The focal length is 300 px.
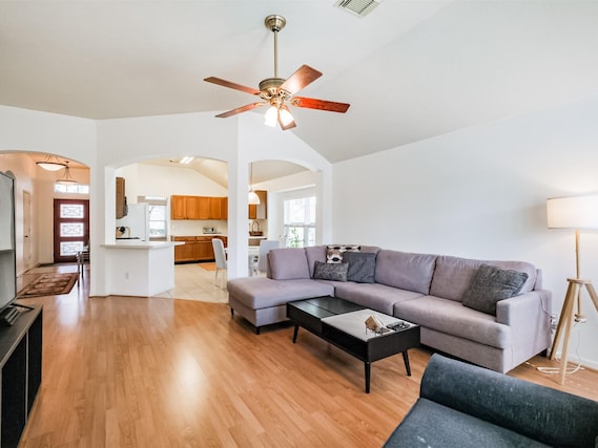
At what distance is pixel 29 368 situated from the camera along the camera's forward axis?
203 cm

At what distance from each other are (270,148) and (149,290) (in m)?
3.05

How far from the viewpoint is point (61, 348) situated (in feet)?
9.49

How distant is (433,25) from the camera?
2567 mm

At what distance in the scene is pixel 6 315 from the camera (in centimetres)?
181

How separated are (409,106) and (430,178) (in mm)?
974

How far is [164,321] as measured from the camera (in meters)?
3.75

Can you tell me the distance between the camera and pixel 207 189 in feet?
31.3

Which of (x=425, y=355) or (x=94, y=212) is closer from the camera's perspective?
(x=425, y=355)

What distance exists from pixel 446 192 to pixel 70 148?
528 centimetres

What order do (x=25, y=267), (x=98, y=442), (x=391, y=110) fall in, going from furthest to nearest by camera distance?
(x=25, y=267)
(x=391, y=110)
(x=98, y=442)

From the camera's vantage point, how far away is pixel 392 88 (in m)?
3.37

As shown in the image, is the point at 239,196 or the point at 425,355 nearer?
the point at 425,355

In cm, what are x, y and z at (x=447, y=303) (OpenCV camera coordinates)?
(149, 80, 305)

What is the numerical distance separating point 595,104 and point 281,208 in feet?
21.4

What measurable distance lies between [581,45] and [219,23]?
2.80 meters

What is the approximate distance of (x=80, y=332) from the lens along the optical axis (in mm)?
3334

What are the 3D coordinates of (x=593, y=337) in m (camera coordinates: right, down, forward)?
(2.56, 0.99, 2.67)

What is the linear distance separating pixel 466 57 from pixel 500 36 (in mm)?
309

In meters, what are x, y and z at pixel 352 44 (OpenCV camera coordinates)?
(0.51, -1.71, 2.88)

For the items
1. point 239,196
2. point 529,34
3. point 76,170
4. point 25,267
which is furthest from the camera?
point 76,170

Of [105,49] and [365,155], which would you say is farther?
[365,155]

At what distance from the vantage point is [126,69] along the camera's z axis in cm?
312
